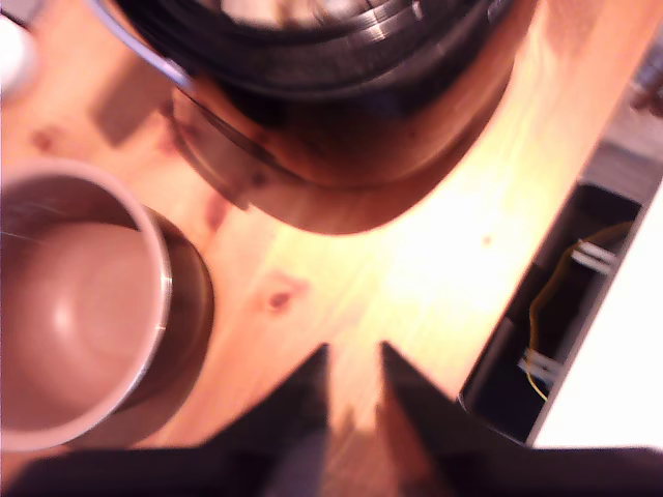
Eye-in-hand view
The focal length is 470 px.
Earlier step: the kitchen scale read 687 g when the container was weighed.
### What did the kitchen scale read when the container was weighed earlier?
The kitchen scale read 687 g.

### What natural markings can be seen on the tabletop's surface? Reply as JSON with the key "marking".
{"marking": "dark wood knots"}

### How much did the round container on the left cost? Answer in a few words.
Can't tell from the photo.

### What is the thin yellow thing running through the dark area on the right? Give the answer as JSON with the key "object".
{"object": "wire"}

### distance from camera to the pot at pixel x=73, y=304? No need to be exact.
Roughly 37 cm

